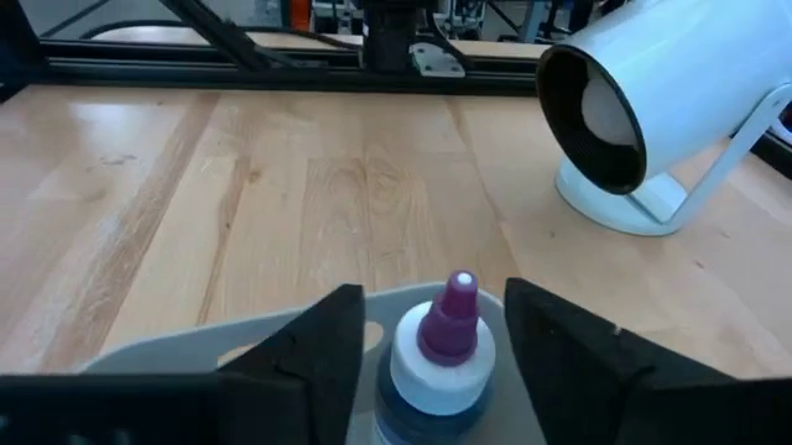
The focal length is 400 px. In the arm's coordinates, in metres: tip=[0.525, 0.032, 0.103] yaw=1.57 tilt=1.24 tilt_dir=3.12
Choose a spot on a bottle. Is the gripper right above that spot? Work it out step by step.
Bottle: at (438, 356)
Spot straight below the gripper: below the image
Gap right in the image: about -0.001 m
Gap up in the image: about -0.019 m (measured in the arm's xy plane; from this camera angle, the point appears above the landing spot)
Image right, in the arm's axes = (cos(yaw), sin(yaw)) = (cos(1.57), sin(1.57)) = (0.001, 1.000)
Image up, in the arm's axes = (-sin(yaw), cos(yaw)) = (-1.000, 0.001)
Move = gap right * image right + gap up * image up = -0.001 * (0.001, 1.000) + (-0.019) * (-1.000, 0.001) = (0.019, -0.001) m
Goal = tip + move = (0.525, 0.032) + (0.019, -0.001) = (0.544, 0.031) m
Length of the move = sqrt(0.019^2 + (-0.001)^2) = 0.019 m
Lined up (within 0.02 m)? 0.019 < 0.02, so yes
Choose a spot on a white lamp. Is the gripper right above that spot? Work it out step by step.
White lamp: at (666, 79)
Spot straight below the gripper: below the image
Gap right in the image: about 0.131 m
Gap up in the image: about 0.138 m
Image right, in the arm's axes = (cos(yaw), sin(yaw)) = (cos(1.57), sin(1.57)) = (0.001, 1.000)
Image up, in the arm's axes = (-sin(yaw), cos(yaw)) = (-1.000, 0.001)
Move = gap right * image right + gap up * image up = 0.131 * (0.001, 1.000) + 0.138 * (-1.000, 0.001) = (-0.138, 0.131) m
Goal = tip + move = (0.525, 0.032) + (-0.138, 0.131) = (0.387, 0.163) m
Length of the move = sqrt((-0.138)^2 + 0.131^2) = 0.190 m
Lined up (within 0.02 m)? 0.190 >= 0.02, so no
